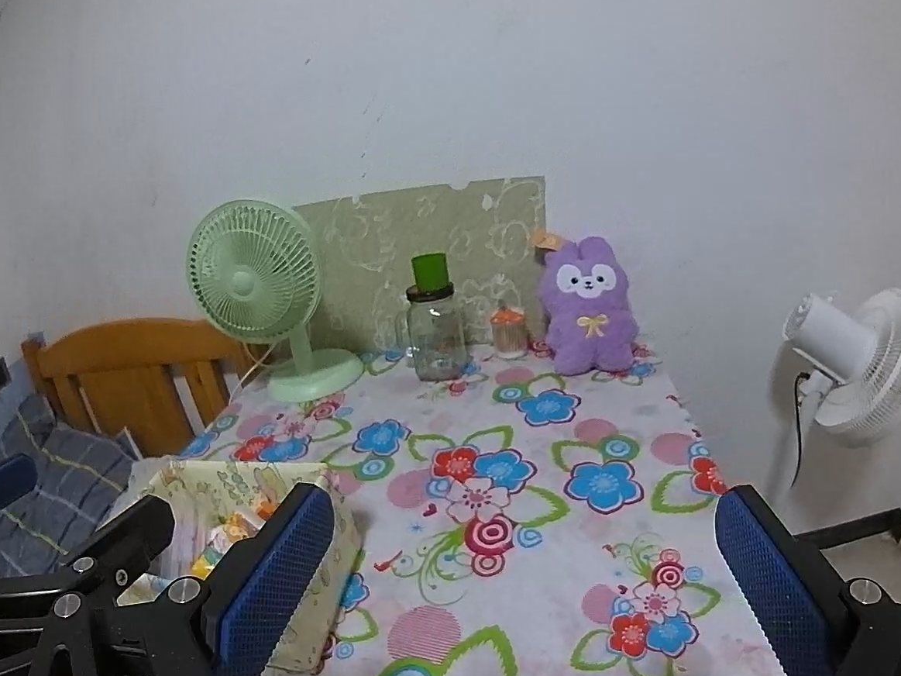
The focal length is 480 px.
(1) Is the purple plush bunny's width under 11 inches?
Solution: yes
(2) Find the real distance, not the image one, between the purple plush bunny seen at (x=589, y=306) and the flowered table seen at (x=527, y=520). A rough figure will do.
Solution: 14 inches
